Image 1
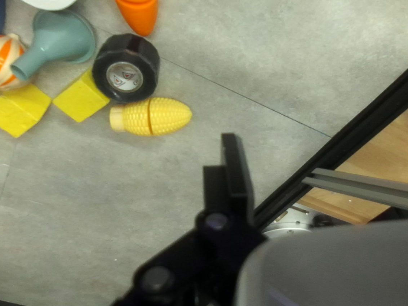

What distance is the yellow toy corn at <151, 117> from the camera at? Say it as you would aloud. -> Thirty-six centimetres.
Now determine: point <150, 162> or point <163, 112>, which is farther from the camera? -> Point <150, 162>.
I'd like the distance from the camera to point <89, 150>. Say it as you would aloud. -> Forty-four centimetres.
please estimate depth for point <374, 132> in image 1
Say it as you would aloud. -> Thirty-eight centimetres.
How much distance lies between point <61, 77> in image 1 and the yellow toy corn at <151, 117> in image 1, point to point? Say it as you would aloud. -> Nine centimetres.
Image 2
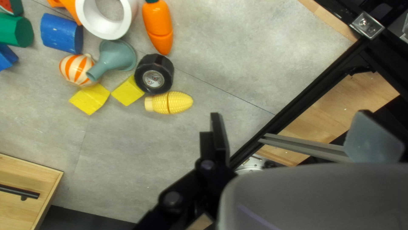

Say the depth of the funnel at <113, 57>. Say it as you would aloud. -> Thirty-two centimetres.
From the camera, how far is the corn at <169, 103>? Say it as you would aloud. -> Thirty-six centimetres.
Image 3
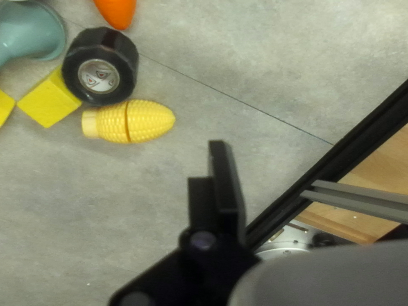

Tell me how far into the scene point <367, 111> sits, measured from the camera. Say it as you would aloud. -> Thirty-nine centimetres.
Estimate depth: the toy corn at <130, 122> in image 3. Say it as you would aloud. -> Thirty-six centimetres.
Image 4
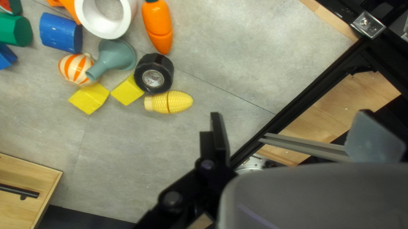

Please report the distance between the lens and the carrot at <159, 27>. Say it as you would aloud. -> Twenty-eight centimetres.
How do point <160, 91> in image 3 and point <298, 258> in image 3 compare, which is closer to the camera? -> Point <298, 258> in image 3.
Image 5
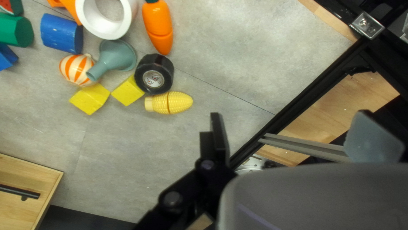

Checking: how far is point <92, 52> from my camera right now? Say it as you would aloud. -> Thirty-four centimetres.
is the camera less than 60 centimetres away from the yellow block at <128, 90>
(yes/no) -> Yes.
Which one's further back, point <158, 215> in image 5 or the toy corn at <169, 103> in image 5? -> The toy corn at <169, 103> in image 5.
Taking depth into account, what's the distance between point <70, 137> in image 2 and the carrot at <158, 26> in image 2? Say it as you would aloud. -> Thirty-three centimetres.
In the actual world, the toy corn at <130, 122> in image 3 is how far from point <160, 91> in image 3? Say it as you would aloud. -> Four centimetres.
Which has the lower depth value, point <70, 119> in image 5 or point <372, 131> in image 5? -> Point <372, 131> in image 5.
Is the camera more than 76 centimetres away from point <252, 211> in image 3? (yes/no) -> No.
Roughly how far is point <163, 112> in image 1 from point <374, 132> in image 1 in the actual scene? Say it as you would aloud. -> Twenty-one centimetres.
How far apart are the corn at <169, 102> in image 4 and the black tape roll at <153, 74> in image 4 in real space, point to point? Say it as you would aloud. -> Five centimetres.
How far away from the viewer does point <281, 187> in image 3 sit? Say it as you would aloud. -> Forty-six centimetres.
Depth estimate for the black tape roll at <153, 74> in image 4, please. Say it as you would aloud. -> Thirty-three centimetres.
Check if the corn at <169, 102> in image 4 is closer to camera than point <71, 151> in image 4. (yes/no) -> Yes.
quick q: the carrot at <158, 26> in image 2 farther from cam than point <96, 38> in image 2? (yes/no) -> No.
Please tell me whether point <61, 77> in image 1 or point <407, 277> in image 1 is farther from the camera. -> Point <61, 77> in image 1.
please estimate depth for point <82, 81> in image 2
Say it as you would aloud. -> Thirty-two centimetres.
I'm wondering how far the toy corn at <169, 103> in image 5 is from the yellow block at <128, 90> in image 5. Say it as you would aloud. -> Six centimetres.
